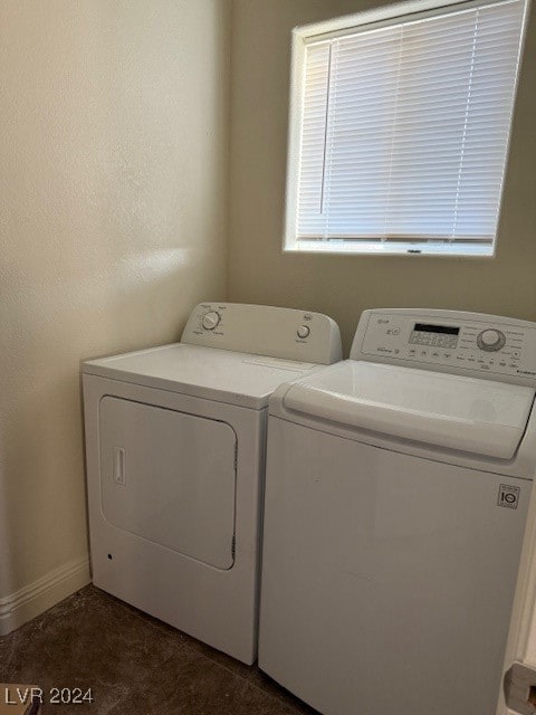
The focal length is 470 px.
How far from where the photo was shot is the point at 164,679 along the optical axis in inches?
55.0

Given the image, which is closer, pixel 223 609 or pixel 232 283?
pixel 223 609

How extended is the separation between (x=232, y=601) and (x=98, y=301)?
109 centimetres

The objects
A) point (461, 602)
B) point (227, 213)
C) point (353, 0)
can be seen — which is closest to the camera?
point (461, 602)

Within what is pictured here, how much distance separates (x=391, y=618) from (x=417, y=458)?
0.40 m

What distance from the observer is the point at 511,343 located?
1.41m

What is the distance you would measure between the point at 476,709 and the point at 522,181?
1.49 m

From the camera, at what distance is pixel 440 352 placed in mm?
1490

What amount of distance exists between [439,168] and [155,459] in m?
1.46

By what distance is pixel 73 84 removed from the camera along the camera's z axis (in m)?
1.47

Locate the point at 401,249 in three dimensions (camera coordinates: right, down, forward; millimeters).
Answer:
(528, -426, 1846)

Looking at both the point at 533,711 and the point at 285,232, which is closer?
the point at 533,711

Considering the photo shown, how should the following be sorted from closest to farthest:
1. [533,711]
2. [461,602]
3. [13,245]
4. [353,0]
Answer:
[533,711] < [461,602] < [13,245] < [353,0]

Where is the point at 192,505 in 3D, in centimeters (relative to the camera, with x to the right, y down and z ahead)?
(-23, 45, 143)

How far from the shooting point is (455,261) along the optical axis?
1676mm

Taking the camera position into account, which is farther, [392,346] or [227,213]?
[227,213]

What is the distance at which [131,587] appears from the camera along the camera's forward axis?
166cm

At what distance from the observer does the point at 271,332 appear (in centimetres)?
184

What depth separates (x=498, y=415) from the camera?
3.48ft

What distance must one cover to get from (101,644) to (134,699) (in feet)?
0.82

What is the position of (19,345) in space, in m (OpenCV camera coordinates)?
(-0.77, -0.04, 1.44)

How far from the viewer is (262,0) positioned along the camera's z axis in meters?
1.92

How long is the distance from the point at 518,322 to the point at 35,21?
168 centimetres
